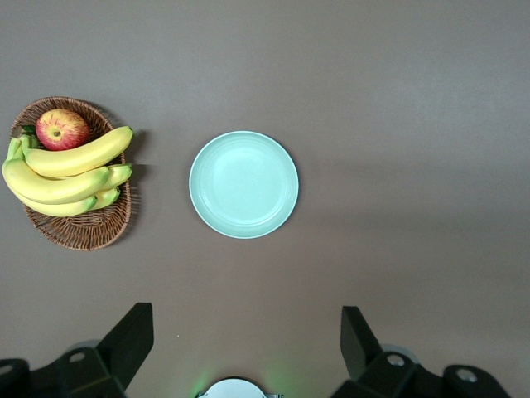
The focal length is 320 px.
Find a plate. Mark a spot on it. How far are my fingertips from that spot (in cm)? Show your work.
Where the fingertips would meet: pixel (247, 324), depth ≈ 16.4 cm
Plate: pixel (244, 183), depth ≈ 60.2 cm
Ahead = object depth − fingertip depth = 60.2 − 16.4 = 43.8 cm
Right of the fingertips ≈ -3.2 cm
Down from the fingertips ≈ -9.7 cm
Straight-line distance = √(ahead² + right² + down²) = √(43.8² + (-3.2)² + (-9.7)²) = 45.0 cm
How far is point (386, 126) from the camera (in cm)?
57.8
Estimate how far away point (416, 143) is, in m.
0.58
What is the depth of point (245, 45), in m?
0.55
